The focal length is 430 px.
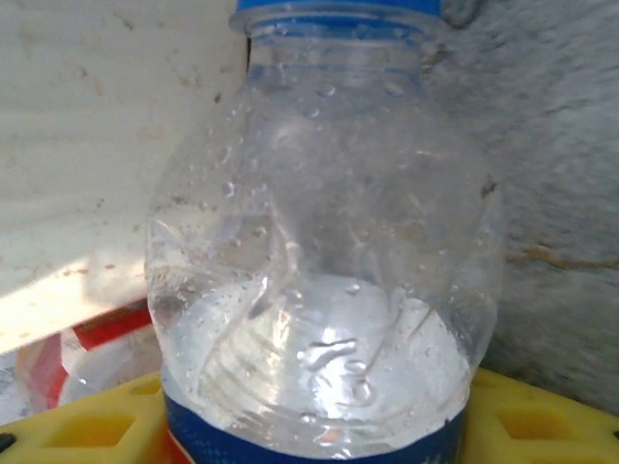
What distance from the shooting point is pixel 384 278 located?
0.066 meters

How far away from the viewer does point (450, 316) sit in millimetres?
71

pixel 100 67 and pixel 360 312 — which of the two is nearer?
pixel 360 312

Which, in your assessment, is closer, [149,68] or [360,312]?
[360,312]

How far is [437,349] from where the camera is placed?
0.219 ft

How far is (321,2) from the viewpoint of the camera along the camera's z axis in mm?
64

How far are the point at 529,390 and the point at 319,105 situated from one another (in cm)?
6.2

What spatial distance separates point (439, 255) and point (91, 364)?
12.8cm

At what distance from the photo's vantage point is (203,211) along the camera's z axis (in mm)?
72

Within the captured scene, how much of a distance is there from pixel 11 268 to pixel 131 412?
0.181 feet

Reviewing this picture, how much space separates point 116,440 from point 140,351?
92 mm

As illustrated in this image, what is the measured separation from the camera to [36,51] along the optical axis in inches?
3.22

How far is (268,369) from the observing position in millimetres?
62

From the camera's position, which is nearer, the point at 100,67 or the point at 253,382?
the point at 253,382

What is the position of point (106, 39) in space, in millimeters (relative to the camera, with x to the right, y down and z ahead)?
(-44, -42, 91)

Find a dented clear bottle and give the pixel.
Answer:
(323,279)

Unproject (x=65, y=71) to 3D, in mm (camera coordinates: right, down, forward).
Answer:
(-50, -33, 87)

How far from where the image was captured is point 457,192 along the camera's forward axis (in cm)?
7.3
